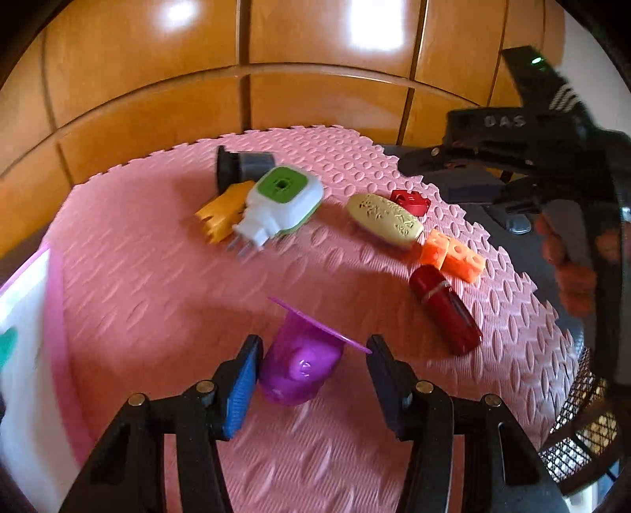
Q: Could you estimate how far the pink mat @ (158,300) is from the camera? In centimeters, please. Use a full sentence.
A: The camera's distance to the pink mat @ (158,300) comes out to 15.1 cm.
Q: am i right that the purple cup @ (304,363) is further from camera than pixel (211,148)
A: No
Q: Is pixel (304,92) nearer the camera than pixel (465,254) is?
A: No
